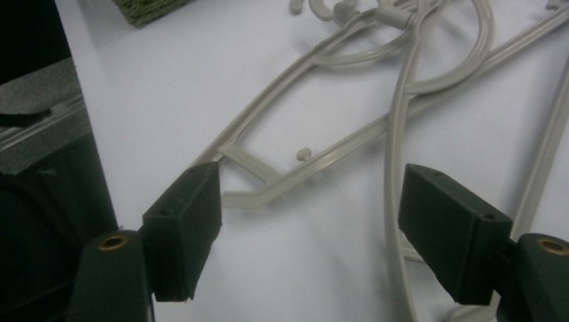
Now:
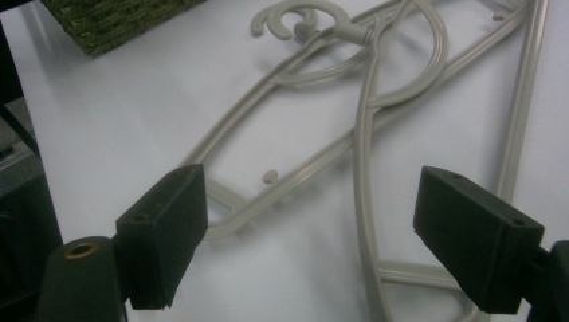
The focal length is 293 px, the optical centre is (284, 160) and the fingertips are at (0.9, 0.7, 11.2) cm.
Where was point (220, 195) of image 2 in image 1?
[255, 167]
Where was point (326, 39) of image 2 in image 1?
[366, 21]
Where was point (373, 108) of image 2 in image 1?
[409, 94]
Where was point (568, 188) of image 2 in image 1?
out of view
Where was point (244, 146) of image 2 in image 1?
[279, 124]
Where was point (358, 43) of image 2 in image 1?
[399, 28]
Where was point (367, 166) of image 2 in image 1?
[399, 152]
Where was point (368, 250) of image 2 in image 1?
[393, 230]
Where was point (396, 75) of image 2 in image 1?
[435, 63]
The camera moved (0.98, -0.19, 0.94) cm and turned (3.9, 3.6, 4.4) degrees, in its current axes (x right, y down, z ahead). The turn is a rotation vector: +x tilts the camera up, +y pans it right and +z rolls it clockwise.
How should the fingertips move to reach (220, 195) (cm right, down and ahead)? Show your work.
In image 1: (255, 167)
Lens distortion: small
Corrected for the turn = (255, 167) rotated by (-3.9, -3.6, -4.4) degrees = (238, 190)
Disparity in x = 238 - 220 = 18 px
Pixels from centre = 238 - 284 = -46 px
Depth = (focal length × move right - pixels from centre × move ahead) / disparity = (293 × 0.98 - (-46) × 0.94) / 18 = (287.14 - (-43.24)) / 18 = 330.38 / 18 = 18.4 cm
Right of the camera = (x - centre x) × depth / focal length = (220 - 284) × 18.4 / 293 = -4.0 cm
Down from the camera = (y - centre y) × depth / focal length = (195 - 160) × 18.4 / 293 = 2.2 cm
Offset = (right, down, depth) - fingertips = (-4.0, 2.2, 18.4) - (0.9, 0.7, 11.2) = (-4.9, 1.5, 7.2) cm
Between the fingers? no
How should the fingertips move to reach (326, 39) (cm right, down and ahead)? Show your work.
In image 1: (366, 21)
Lens distortion: small
Corrected for the turn = (366, 21) rotated by (-3.9, -3.6, -4.4) degrees = (335, 42)
Disparity in x = 335 - 326 = 9 px, too small to triangulate
Depth by eye ≈ 25.3 cm
Right of the camera = (x - centre x) × depth / focal length = (326 - 284) × 25.3 / 293 = 3.6 cm
Down from the camera = (y - centre y) × depth / focal length = (39 - 160) × 25.3 / 293 = -10.4 cm
Offset = (right, down, depth) - fingertips = (3.6, -10.4, 25.3) - (0.9, 0.7, 11.2) = (2.7, -11.1, 14.1) cm
Between the fingers? no
